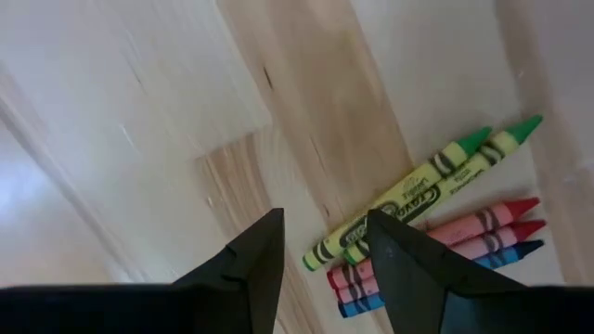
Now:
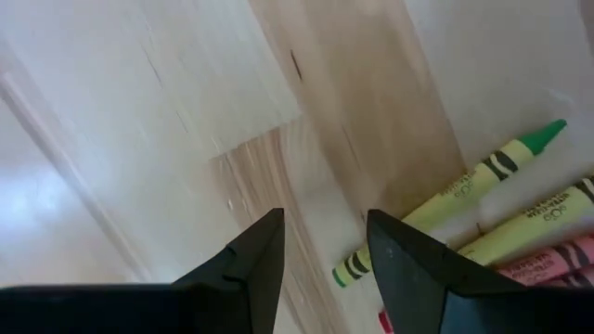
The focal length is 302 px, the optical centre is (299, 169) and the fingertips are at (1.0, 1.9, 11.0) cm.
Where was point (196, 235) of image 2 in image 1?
[178, 230]
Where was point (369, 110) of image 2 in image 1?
[332, 118]
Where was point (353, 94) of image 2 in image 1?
[317, 104]
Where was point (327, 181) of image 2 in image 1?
[295, 181]
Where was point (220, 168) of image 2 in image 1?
[200, 168]
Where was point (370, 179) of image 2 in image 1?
[333, 178]
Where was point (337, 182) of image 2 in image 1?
[304, 181]
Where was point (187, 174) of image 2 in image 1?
[170, 174]
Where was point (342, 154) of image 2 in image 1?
[308, 157]
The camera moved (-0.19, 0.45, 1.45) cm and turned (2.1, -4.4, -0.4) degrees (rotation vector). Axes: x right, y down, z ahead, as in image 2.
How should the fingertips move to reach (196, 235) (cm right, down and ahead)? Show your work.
Same point in image 1: (178, 230)
Lens distortion: small
Corrected for the turn = (178, 230) rotated by (-2.1, 4.4, 0.4) degrees = (203, 239)
Shift in x = 203 − 196 = 7 px, too small to triangulate
Depth ≈ 12.4 cm
Right of the camera = (x − centre x) × depth / focal length = (196 − 299) × 12.4 / 302 = -4.2 cm
Down from the camera = (y − centre y) × depth / focal length = (235 − 169) × 12.4 / 302 = 2.7 cm
Offset = (right, down, depth) − fingertips = (-4.2, 2.7, 12.4) − (1.0, 1.9, 11.0) = (-5.2, 0.8, 1.4) cm
Between the fingers? no
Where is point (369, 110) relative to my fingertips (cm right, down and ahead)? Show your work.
Same point in image 1: (332, 118)
Lens distortion: small
Corrected for the turn = (332, 118) rotated by (-2.1, 4.4, 0.4) degrees = (356, 129)
Shift in y = 129 − 110 = 19 px
Pixels from centre = 129 − 169 = -40 px
Depth = (focal length × move down − pixels from centre × move ahead) / shift = (302 × 0.45 − (-40) × 1.45) / 19 = (135.9 − (-58)) / 19 = 193.9 / 19 = 10.2 cm
Right of the camera = (x − centre x) × depth / focal length = (369 − 299) × 10.2 / 302 = 2.4 cm
Down from the camera = (y − centre y) × depth / focal length = (110 − 169) × 10.2 / 302 = -2.0 cm
Offset = (right, down, depth) − fingertips = (2.4, -2.0, 10.2) − (1.0, 1.9, 11.0) = (1.4, -3.9, -0.8) cm
Between the fingers? no
